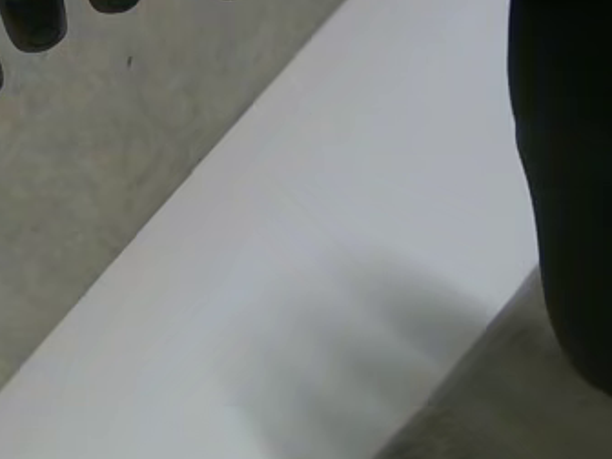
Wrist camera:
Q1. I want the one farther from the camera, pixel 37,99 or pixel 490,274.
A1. Pixel 37,99

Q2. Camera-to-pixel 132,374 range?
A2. 434 mm

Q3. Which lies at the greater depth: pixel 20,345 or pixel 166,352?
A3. Pixel 20,345

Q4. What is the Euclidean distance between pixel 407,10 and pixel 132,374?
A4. 310 mm

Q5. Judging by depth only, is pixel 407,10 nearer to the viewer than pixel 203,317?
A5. No

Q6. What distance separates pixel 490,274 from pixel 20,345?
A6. 460 mm

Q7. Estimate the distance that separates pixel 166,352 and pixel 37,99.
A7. 256 mm

